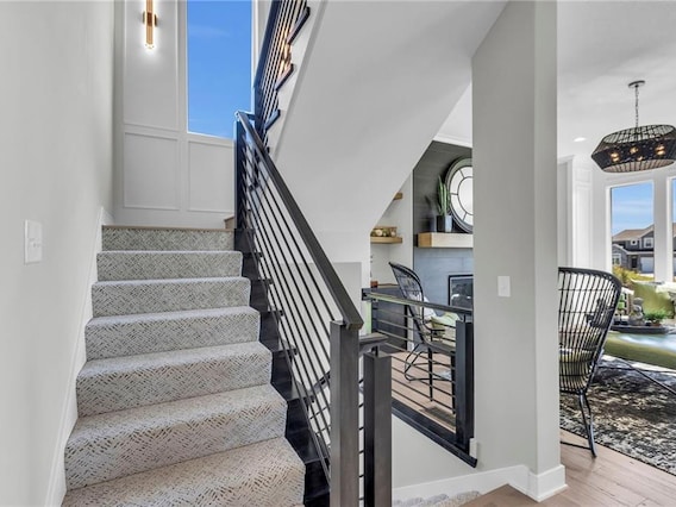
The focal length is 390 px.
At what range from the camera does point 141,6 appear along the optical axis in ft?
12.3

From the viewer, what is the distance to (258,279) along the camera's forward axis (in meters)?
2.49

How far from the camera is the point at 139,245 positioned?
2649 millimetres

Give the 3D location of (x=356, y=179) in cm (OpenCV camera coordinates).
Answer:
(15, -60, 313)

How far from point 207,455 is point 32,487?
2.16 feet

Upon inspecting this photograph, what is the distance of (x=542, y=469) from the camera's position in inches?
75.1

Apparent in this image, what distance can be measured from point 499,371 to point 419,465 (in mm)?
1046

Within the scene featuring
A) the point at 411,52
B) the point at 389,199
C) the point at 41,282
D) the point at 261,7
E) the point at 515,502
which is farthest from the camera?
the point at 261,7

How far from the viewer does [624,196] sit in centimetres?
622

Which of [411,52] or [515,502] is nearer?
[515,502]

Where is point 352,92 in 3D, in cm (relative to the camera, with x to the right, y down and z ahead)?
(10, -104, 251)

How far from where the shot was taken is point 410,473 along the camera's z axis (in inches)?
109

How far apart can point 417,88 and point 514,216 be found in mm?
1139

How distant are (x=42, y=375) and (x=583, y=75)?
449cm

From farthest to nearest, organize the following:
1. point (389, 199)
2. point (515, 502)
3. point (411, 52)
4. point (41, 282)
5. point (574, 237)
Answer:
point (574, 237), point (389, 199), point (411, 52), point (515, 502), point (41, 282)

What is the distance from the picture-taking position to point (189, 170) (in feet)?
13.5

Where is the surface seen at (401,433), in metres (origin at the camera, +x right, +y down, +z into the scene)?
(0.48, 1.34, 2.88)

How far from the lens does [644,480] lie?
79.9 inches

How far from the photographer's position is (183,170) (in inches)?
160

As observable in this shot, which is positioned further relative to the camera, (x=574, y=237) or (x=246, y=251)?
(x=574, y=237)

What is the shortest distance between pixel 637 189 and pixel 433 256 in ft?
11.9

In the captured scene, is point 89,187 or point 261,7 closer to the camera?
point 89,187

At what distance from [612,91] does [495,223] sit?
3.03m
